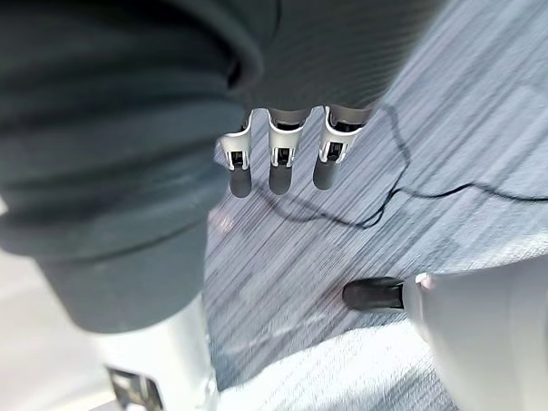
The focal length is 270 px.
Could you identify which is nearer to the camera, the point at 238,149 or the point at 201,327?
the point at 201,327

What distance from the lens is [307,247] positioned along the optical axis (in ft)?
1.990

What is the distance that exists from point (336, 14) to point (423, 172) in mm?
589

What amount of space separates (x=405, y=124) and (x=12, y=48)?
2.183ft

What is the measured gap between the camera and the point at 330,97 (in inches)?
3.45

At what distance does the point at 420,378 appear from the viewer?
50.1 centimetres

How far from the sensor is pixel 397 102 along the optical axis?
618 mm

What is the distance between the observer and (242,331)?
1.997 feet

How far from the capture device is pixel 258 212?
659mm

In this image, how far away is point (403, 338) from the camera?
0.524 m

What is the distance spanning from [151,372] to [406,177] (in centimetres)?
60.8

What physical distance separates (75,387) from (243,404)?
0.349 m

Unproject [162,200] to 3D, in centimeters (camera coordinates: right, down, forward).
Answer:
(-2.2, -0.1, 5.4)

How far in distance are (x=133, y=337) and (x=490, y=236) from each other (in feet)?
2.064

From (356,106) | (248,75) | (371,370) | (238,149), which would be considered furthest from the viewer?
(371,370)

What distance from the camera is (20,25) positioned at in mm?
34

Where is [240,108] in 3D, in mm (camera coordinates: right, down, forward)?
(-8, -25, 70)

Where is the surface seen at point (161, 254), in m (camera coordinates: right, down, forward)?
(-0.023, 0.010, 0.056)

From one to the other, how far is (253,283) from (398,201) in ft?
1.180

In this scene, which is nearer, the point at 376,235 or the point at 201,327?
the point at 201,327

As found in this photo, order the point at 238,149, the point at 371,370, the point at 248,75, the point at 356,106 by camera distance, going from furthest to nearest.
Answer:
the point at 371,370 > the point at 238,149 > the point at 356,106 > the point at 248,75

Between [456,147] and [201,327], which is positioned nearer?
[201,327]

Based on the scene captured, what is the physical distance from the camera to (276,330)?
23.16 inches
